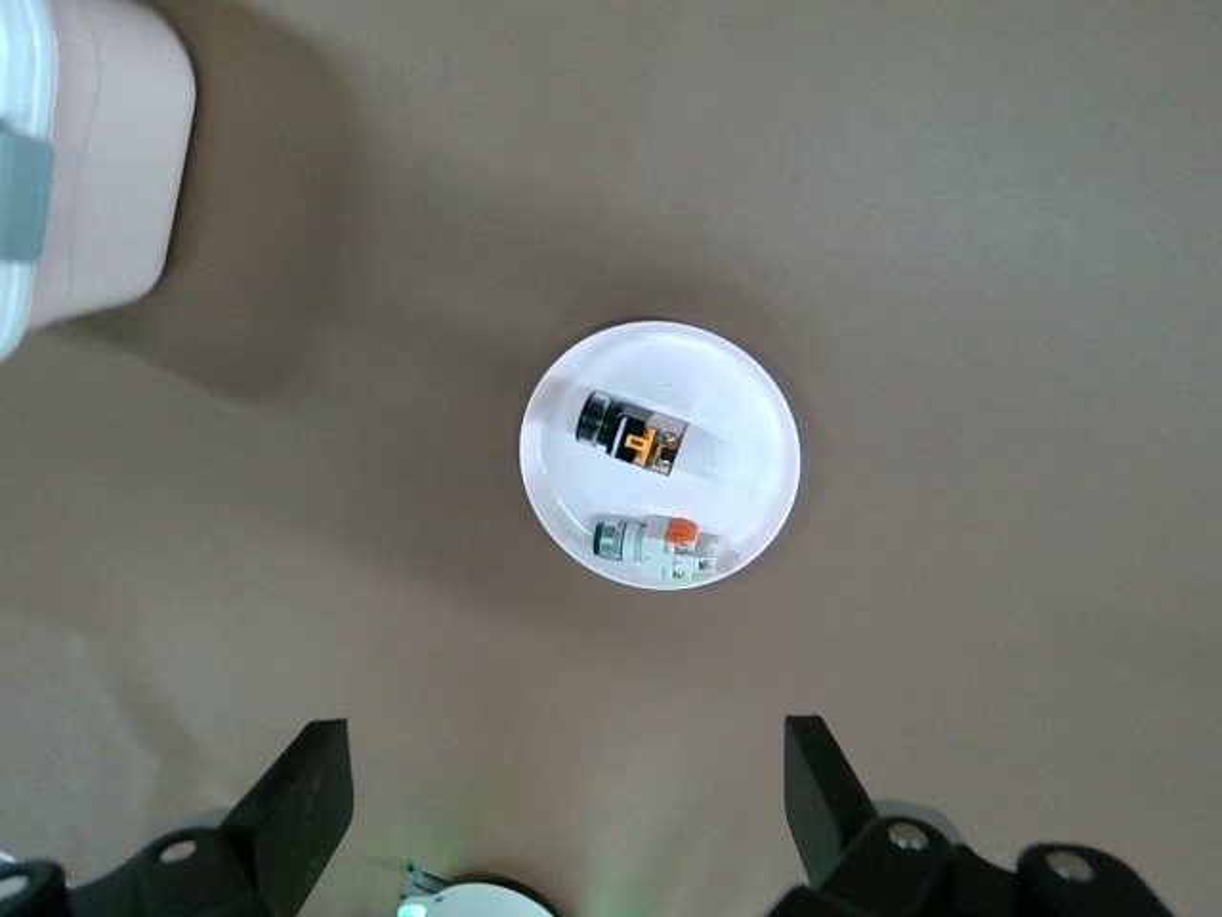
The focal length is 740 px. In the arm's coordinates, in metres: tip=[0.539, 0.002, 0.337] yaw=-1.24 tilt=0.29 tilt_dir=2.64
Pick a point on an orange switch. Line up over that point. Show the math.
Orange switch: at (632, 434)
Where the gripper would land: (703, 399)
Gap right in the picture ≈ -0.043 m
Gap up in the picture ≈ -0.020 m
Picture right, in the arm's axes = (cos(yaw), sin(yaw)) = (cos(-1.24), sin(-1.24)) = (0.325, -0.946)
Picture up, in the arm's axes = (-sin(yaw), cos(yaw)) = (0.946, 0.325)
Move = gap right × picture right + gap up × picture up = -0.043 × (0.325, -0.946) + (-0.020) × (0.946, 0.325) = (-0.033, 0.034) m
New position = tip + move = (0.539, 0.002) + (-0.033, 0.034) = (0.506, 0.036) m
Distance to move = √((-0.033)² + 0.034²) = 0.047 m
Lined up already (within 0.02 m)? 0.047 ≥ 0.02, so no
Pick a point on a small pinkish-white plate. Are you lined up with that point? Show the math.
Small pinkish-white plate: at (753, 430)
Where the gripper would land: (703, 399)
Gap right in the picture ≈ 0.032 m
Gap up in the picture ≈ -0.020 m
Picture right, in the arm's axes = (cos(yaw), sin(yaw)) = (cos(-1.24), sin(-1.24)) = (0.325, -0.946)
Picture up, in the arm's axes = (-sin(yaw), cos(yaw)) = (0.946, 0.325)
Move = gap right × picture right + gap up × picture up = 0.032 × (0.325, -0.946) + (-0.020) × (0.946, 0.325) = (-0.009, -0.037) m
New position = tip + move = (0.539, 0.002) + (-0.009, -0.037) = (0.530, -0.035) m
Distance to move = √((-0.009)² + (-0.037)²) = 0.038 m
Lined up (within 0.02 m)? 0.038 ≥ 0.02, so no
